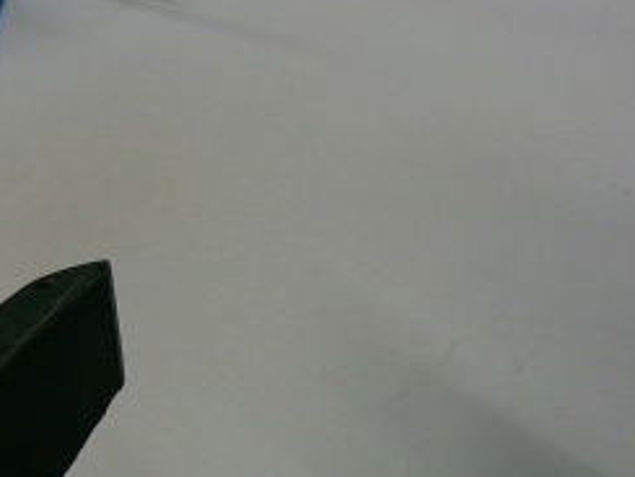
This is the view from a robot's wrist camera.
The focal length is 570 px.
distance camera point <364, 452>
(Unit: centimeters) Number only.
14.6
i need the depth for point <571, 366>
(Unit: centimeters) Number only.
14.7
How far away from the viewer does point <71, 185> sit, in centimeters? Number only.
25.8
need distance point <514, 426> to point <206, 32>
(Unit: centimeters) Number only.
27.4
Estimate depth: point <514, 426>. (Unit: centimeters) Number only.
14.1
What's the z-distance of point <206, 32> from the camera, in centimeters? Number only.
32.6
Determine the distance from point <174, 426> to point <571, 366>. (Unit: centimeters) Number only.
11.2
